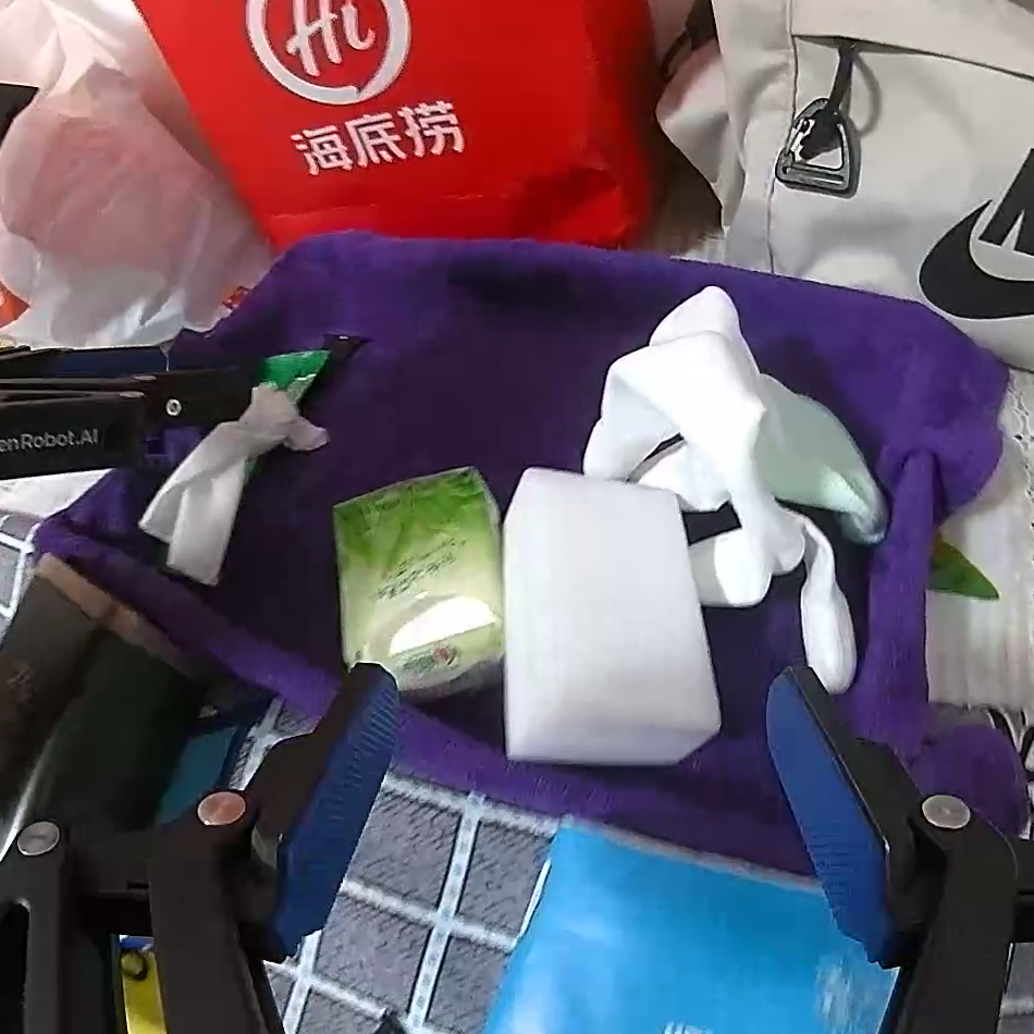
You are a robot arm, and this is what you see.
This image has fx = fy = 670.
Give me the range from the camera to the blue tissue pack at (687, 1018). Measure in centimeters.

10.7 centimeters or so.

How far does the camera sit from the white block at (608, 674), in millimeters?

The depth is 164 millimeters.

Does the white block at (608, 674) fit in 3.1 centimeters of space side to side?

no

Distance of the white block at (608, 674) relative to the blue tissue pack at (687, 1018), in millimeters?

Looks like 87 millimeters.

